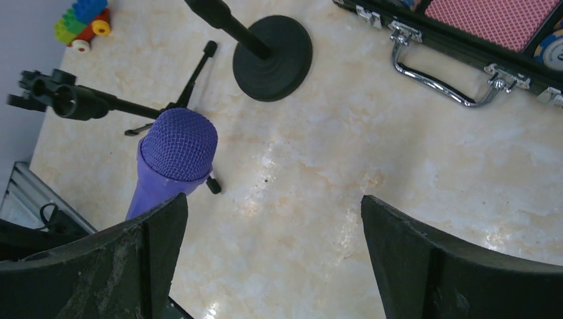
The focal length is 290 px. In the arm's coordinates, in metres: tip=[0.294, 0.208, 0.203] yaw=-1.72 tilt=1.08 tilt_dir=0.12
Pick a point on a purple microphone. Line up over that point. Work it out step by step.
Purple microphone: at (176, 147)
Where the gripper would land: (351, 203)
Gap right in the image ≈ -0.060 m
Gap up in the image ≈ 0.031 m
Image right, in the arm's axes = (cos(yaw), sin(yaw)) = (cos(-1.72), sin(-1.72)) = (-0.149, -0.989)
Image up, in the arm's axes = (-sin(yaw), cos(yaw)) = (0.989, -0.149)
Move = gap right × image right + gap up × image up = -0.060 × (-0.149, -0.989) + 0.031 × (0.989, -0.149) = (0.040, 0.055) m
Goal = tip + move = (0.294, 0.208) + (0.040, 0.055) = (0.334, 0.263) m
Length of the move = √(0.040² + 0.055²) = 0.068 m
Lined up before the move (within 0.02 m)? 0.068 ≥ 0.02, so no
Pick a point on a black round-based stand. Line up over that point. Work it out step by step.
Black round-based stand: at (272, 58)
Where the gripper would land: (351, 203)
Gap right in the image ≈ -0.086 m
Gap up in the image ≈ 0.178 m
Image right, in the arm's axes = (cos(yaw), sin(yaw)) = (cos(-1.72), sin(-1.72)) = (-0.149, -0.989)
Image up, in the arm's axes = (-sin(yaw), cos(yaw)) = (0.989, -0.149)
Move = gap right × image right + gap up × image up = -0.086 × (-0.149, -0.989) + 0.178 × (0.989, -0.149) = (0.189, 0.059) m
Goal = tip + move = (0.294, 0.208) + (0.189, 0.059) = (0.483, 0.267) m
Length of the move = √(0.189² + 0.059²) = 0.198 m
Lined up before the move (within 0.02 m)? 0.198 ≥ 0.02, so no
